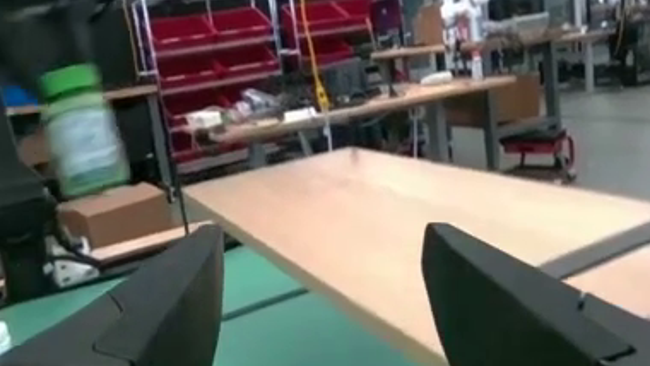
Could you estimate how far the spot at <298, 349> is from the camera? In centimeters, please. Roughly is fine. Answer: 50 cm or so.
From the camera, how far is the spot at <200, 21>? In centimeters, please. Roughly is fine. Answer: Around 399 cm.
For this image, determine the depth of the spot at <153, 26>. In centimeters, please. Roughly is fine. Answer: Looks like 373 cm.
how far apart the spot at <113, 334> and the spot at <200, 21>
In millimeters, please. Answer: Roughly 4212 mm in a straight line.
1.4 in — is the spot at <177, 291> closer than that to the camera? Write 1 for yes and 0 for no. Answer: 0
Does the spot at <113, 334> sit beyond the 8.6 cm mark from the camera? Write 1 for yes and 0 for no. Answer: 0
